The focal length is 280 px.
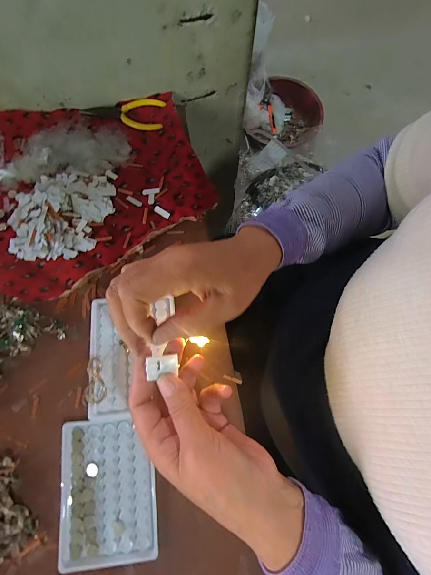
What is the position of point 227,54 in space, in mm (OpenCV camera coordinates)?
(16, -319, 381)

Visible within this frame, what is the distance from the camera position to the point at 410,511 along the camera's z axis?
0.593 ft

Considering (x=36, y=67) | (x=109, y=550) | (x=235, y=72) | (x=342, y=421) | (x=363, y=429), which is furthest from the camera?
(x=235, y=72)

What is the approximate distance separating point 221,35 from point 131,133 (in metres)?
0.171

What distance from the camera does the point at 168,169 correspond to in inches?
15.08

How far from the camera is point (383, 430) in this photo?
7.96 inches

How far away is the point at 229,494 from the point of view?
0.626 feet

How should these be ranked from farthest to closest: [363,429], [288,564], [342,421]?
[342,421] > [363,429] > [288,564]

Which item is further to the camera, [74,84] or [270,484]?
[74,84]

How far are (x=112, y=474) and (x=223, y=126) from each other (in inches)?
21.10

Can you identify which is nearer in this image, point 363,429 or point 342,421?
point 363,429

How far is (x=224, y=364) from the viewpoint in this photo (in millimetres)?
321

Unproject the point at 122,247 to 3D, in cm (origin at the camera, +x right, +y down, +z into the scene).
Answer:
(-11.7, -5.1, 35.0)

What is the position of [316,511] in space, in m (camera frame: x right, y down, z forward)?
(0.078, 0.173, 0.214)

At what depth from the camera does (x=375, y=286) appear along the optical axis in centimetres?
22.7

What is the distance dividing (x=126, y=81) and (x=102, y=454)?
18.56 inches

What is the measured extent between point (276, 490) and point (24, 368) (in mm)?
296

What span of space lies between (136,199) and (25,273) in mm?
164

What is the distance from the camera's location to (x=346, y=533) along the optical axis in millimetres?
218

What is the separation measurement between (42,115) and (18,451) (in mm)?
442

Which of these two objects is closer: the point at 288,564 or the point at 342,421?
the point at 288,564

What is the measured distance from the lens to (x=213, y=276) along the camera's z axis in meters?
0.202

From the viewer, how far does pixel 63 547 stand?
0.893 ft
